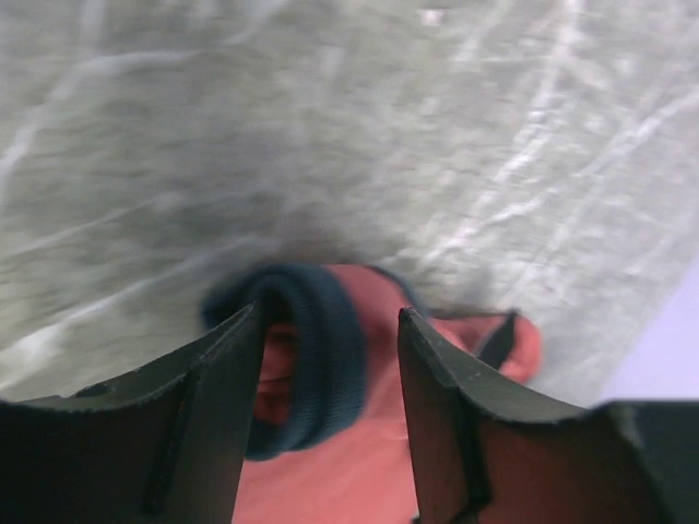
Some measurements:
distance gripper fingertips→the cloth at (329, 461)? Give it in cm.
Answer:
15.0
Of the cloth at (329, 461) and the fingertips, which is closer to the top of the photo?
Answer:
the fingertips
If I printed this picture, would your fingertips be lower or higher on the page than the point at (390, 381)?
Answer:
higher
